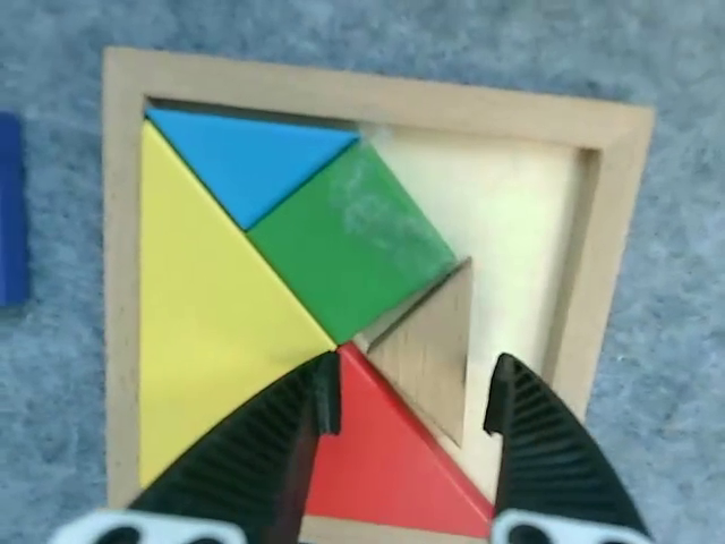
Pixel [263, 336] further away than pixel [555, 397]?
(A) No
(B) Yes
B
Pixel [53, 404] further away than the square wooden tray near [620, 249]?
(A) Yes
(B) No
A
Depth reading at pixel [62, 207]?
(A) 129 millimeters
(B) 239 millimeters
A
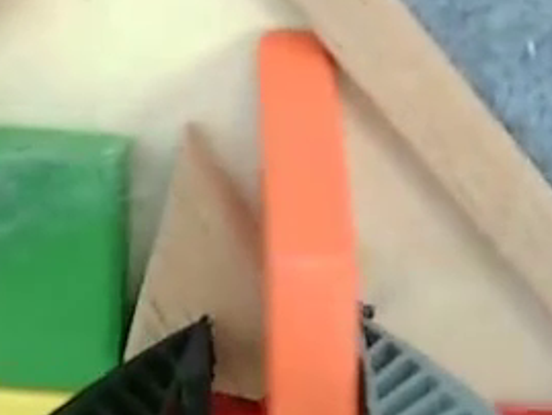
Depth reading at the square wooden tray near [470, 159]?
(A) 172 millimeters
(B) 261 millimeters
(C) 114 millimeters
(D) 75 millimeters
C
